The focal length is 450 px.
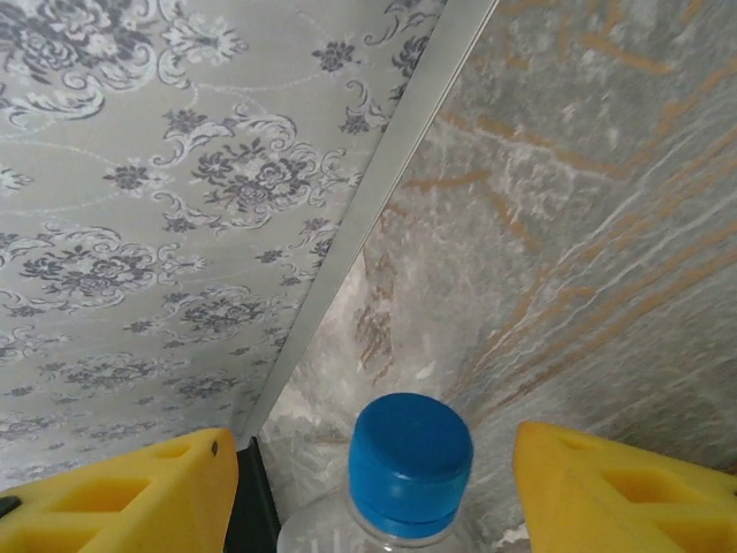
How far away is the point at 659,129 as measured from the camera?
0.079 m

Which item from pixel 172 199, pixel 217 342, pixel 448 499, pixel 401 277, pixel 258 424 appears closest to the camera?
pixel 448 499

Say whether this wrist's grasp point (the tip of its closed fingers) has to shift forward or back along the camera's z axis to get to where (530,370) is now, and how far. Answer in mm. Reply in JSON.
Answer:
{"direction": "forward", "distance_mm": 18}

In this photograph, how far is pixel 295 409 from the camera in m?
0.278

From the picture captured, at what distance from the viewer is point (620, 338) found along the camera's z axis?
90 millimetres

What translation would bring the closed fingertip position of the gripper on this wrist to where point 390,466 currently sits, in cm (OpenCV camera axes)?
(0.4, 0.6, 0.6)

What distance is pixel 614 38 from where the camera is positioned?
8.4cm

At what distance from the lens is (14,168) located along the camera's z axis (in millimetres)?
145

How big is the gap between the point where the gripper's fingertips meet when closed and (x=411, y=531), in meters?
0.027

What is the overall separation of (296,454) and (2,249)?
194 millimetres

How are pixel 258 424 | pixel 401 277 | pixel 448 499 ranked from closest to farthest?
pixel 448 499, pixel 401 277, pixel 258 424

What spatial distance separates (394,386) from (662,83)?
126mm

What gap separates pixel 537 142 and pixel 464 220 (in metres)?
0.031

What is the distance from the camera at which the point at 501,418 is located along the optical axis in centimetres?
12.2

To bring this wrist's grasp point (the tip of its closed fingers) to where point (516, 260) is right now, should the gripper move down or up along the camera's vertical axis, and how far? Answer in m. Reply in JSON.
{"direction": "up", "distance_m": 0.039}

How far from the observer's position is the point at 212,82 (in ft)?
0.475

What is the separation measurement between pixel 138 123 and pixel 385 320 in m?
0.109

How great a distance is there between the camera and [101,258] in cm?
19.5

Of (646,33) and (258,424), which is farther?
(258,424)

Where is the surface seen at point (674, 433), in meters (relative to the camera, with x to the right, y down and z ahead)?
(0.057, 0.029, 0.083)

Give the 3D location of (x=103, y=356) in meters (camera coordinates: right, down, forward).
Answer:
(-0.158, 0.047, 0.264)

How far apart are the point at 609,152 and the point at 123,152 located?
149 mm

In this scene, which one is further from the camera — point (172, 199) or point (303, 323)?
point (303, 323)

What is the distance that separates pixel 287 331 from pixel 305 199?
140mm

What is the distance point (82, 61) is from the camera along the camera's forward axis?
12.5 centimetres

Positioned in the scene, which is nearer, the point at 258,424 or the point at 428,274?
the point at 428,274

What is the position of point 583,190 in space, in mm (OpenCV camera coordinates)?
(45, -18, 94)
